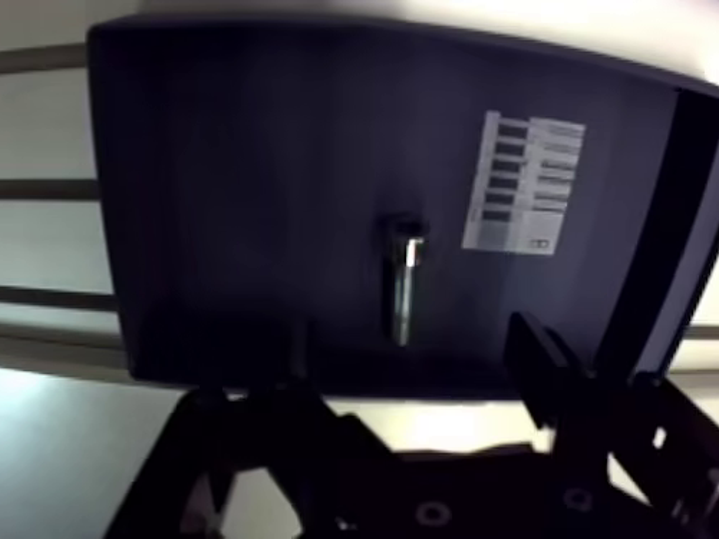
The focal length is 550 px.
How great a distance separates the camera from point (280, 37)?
154 mm

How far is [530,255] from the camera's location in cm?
19.5

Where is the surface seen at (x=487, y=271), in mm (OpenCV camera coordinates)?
(47, 1, 198)

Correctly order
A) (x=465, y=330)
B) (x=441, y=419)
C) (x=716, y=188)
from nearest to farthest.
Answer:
(x=716, y=188)
(x=465, y=330)
(x=441, y=419)

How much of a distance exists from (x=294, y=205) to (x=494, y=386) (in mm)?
105

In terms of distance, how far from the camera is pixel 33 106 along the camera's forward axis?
0.16 metres

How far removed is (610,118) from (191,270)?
0.16 metres

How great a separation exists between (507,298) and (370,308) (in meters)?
0.05

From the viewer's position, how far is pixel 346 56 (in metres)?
0.16

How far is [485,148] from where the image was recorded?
6.85 inches

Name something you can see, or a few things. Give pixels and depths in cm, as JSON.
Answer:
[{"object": "shallow black tray", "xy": [230, 187], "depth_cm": 17.8}, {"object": "white printed label", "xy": [531, 184], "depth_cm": 18.0}]

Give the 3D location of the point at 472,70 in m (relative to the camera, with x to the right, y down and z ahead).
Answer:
(0.036, -0.061, 0.161)

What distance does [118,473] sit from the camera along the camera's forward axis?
9.61 inches

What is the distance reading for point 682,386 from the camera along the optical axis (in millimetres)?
238

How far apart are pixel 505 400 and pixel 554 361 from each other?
0.235ft

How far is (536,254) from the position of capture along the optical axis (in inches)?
7.65

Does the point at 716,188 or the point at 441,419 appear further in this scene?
the point at 441,419

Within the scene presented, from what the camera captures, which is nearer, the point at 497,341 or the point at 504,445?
the point at 497,341
